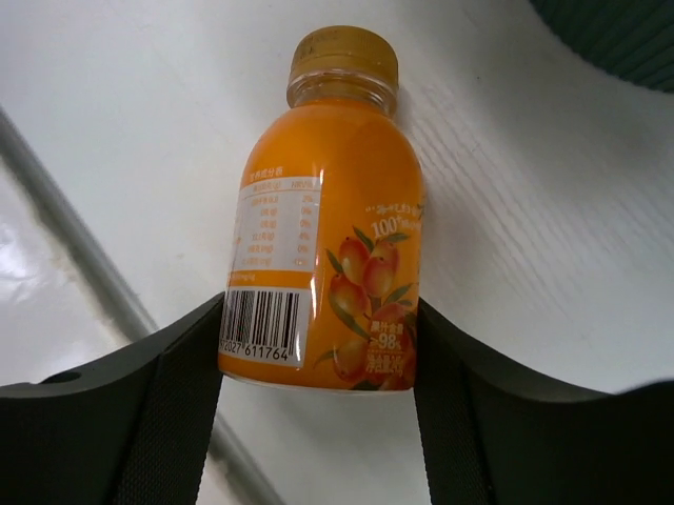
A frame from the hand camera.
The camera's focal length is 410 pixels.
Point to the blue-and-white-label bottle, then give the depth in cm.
No blue-and-white-label bottle visible
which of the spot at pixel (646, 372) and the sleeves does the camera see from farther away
No sleeves visible
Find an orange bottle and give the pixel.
(328, 233)
